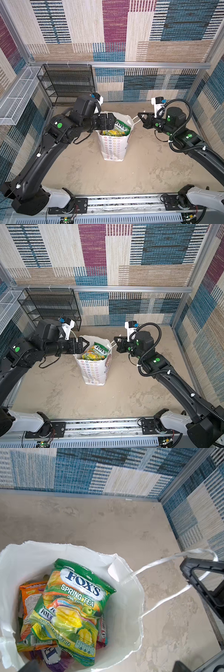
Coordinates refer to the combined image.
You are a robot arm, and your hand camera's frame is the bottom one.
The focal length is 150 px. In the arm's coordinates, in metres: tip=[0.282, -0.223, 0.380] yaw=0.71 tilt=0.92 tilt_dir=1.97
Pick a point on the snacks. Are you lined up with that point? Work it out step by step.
Snacks: at (74, 603)
Going straight down, the gripper lands at: (57, 658)
Offset right in the picture ≈ 0.016 m
Offset up in the picture ≈ 0.086 m
Picture right, in the arm's axes = (cos(yaw), sin(yaw)) = (cos(0.71), sin(0.71)) = (0.758, 0.652)
Picture up, in the arm's axes = (-sin(yaw), cos(yaw)) = (-0.652, 0.758)
Move = offset right × picture right + offset up × picture up = 0.016 × (0.758, 0.652) + 0.086 × (-0.652, 0.758) = (-0.044, 0.076) m
Target = tip + move = (0.282, -0.223) + (-0.044, 0.076) = (0.238, -0.147) m
Length of the move = √((-0.044)² + 0.076²) = 0.088 m
Lined up (within 0.02 m)? 0.088 ≥ 0.02, so no
